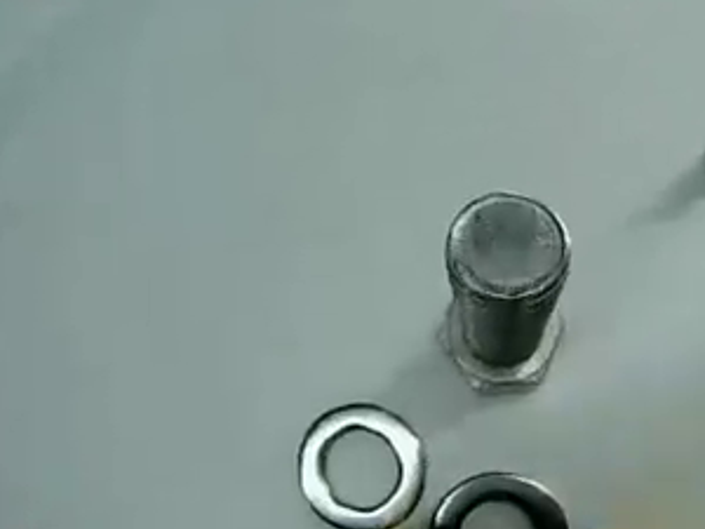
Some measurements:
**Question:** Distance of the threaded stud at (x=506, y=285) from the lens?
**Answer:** about 0.07 meters

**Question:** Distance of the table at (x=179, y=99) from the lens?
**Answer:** about 0.19 meters

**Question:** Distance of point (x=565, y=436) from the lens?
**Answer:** about 0.11 meters

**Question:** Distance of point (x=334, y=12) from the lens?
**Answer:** about 0.19 meters

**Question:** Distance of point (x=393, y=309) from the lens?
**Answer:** about 0.14 meters

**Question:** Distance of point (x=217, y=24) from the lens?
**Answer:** about 0.21 meters

